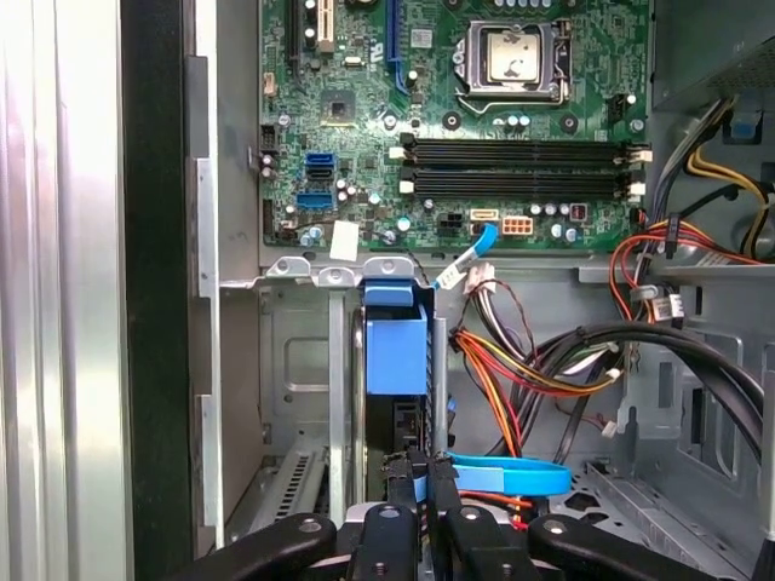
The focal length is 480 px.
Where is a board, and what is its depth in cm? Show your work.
Pixel: (337, 108)
Edge pixels: (262, 125), (646, 125)
Size in the image = 646 - 262 = 384 px
Real size: about 24.8 cm
Depth = focal length * real size / size in the image = 480 * 24.8 / 384 = 31.0 cm
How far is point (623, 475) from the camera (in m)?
0.328
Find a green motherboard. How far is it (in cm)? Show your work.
Pixel: (424, 121)
Edge pixels: (262, 125), (646, 125)
Size in the image = 646 - 262 = 384 px
Real size: about 24.8 cm
Depth = focal length * real size / size in the image = 480 * 24.8 / 384 = 31.0 cm
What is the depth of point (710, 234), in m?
0.327
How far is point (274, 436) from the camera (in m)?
0.328
